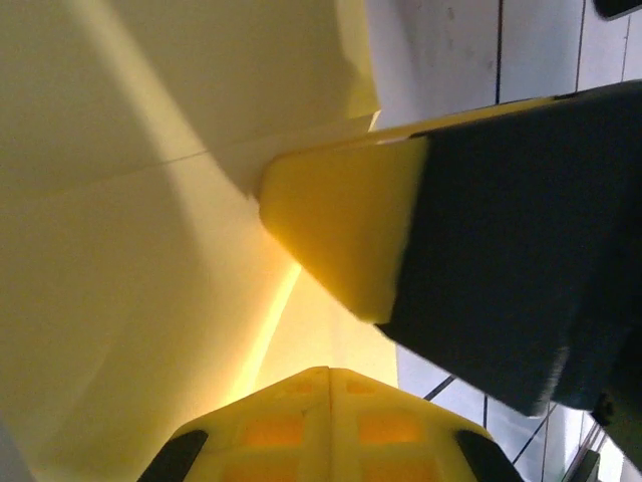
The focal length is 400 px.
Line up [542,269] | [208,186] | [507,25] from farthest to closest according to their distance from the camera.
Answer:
[507,25]
[208,186]
[542,269]

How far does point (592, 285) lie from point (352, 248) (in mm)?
39

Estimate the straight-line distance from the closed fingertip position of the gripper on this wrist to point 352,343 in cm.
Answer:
3.0

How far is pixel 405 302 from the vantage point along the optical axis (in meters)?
0.07

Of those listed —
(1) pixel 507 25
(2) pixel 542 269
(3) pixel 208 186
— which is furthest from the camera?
(1) pixel 507 25

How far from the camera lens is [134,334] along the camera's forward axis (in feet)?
0.25

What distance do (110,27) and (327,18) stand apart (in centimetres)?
5.2

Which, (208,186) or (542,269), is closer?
(542,269)

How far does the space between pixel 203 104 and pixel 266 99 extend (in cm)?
1.6

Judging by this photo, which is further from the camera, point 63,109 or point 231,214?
point 231,214

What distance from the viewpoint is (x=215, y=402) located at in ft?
0.30

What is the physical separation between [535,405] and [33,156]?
0.09 metres

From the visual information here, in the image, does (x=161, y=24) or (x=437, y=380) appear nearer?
(x=161, y=24)

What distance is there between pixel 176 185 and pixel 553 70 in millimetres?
205

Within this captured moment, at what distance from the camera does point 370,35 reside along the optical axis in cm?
10.8

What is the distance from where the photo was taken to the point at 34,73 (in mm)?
61

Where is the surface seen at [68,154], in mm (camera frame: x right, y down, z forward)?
(-42, -15, 65)

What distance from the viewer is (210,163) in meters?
0.08

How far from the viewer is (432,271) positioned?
64 mm

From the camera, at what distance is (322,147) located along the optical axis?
0.10 m

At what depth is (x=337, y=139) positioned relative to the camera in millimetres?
105

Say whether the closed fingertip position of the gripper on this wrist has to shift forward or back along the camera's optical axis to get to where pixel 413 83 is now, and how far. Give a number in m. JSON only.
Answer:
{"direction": "forward", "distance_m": 0.030}

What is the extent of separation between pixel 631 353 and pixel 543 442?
0.27 m

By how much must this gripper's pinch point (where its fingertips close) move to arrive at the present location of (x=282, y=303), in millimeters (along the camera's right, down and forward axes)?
(-11, -19, 7)

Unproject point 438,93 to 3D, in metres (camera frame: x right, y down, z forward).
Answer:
(0.041, -0.051, 0.134)

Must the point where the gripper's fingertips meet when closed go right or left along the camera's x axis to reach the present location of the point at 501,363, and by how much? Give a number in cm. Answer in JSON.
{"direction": "right", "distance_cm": 3.0}

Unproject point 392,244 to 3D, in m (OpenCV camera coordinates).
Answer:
(0.012, 0.000, 0.065)
